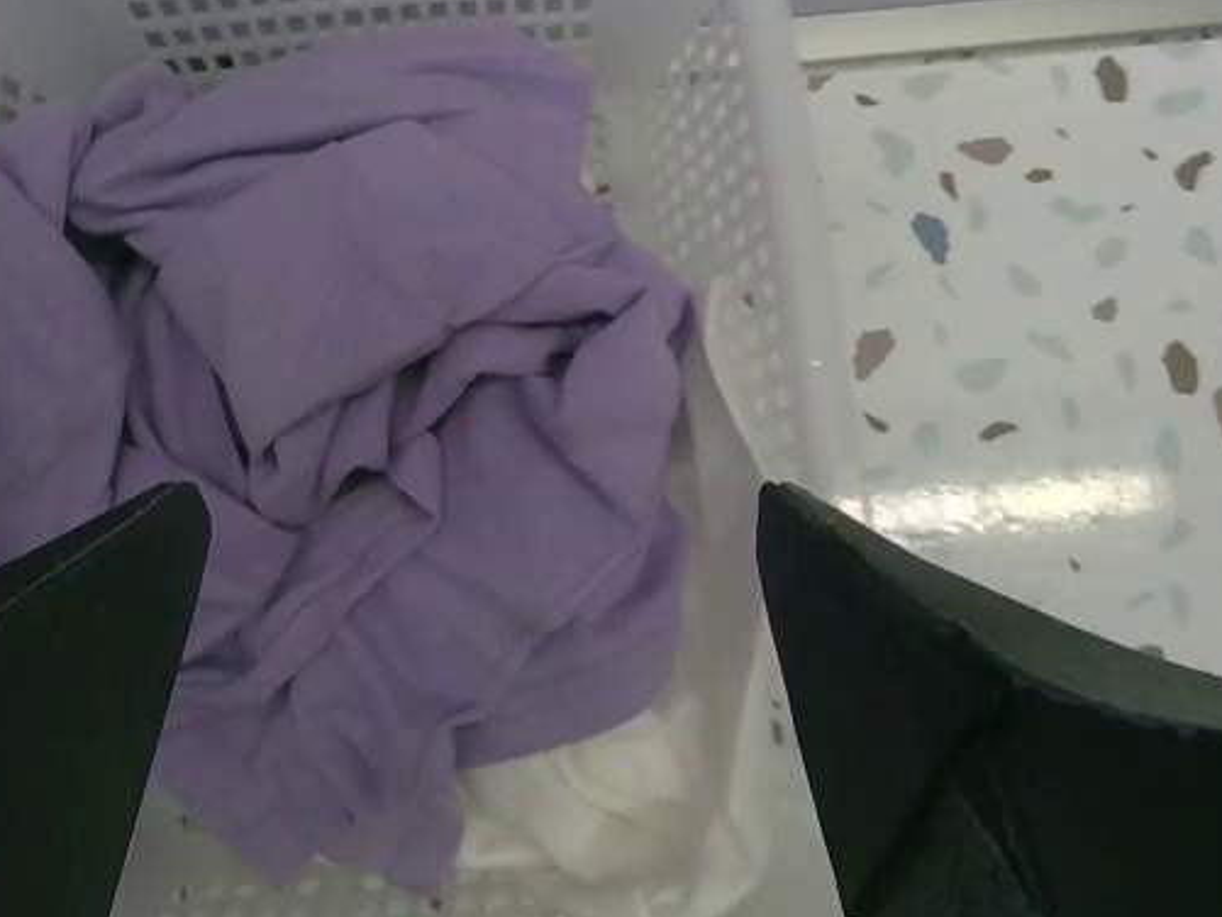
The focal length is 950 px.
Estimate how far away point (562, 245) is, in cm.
28.7
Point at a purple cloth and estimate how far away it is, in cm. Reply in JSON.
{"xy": [376, 328], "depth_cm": 26.4}
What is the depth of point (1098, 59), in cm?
38.2
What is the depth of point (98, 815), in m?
0.110
